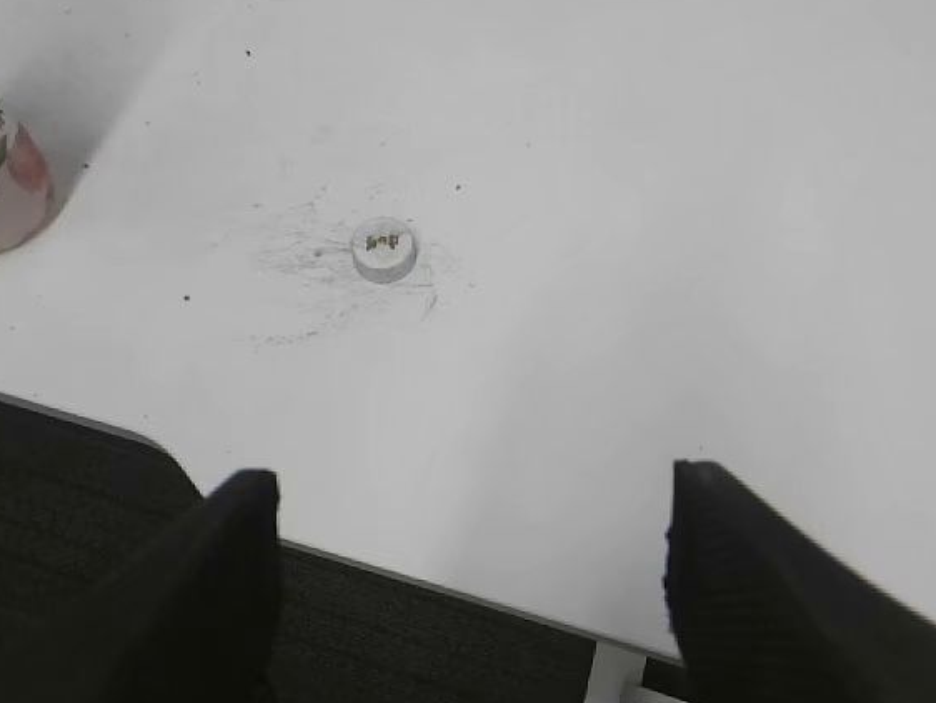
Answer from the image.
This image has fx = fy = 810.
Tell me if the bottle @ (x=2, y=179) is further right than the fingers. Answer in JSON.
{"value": false}
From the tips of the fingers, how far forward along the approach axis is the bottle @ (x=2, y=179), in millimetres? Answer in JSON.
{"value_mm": 258}
